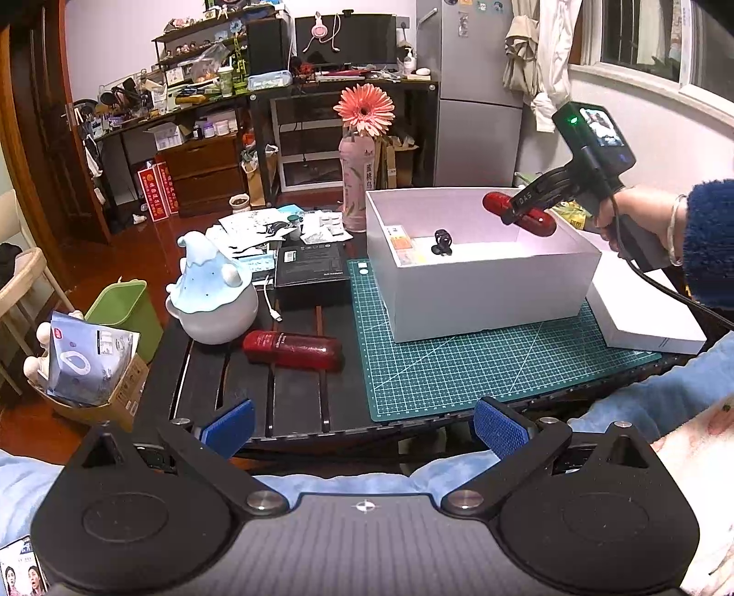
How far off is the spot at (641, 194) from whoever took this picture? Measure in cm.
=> 21.7
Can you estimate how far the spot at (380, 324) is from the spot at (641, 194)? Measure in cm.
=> 33.8
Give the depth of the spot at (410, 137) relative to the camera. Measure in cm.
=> 181.3
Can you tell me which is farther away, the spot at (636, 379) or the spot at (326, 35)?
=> spot at (326, 35)
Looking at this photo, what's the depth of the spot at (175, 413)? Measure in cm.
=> 33.7
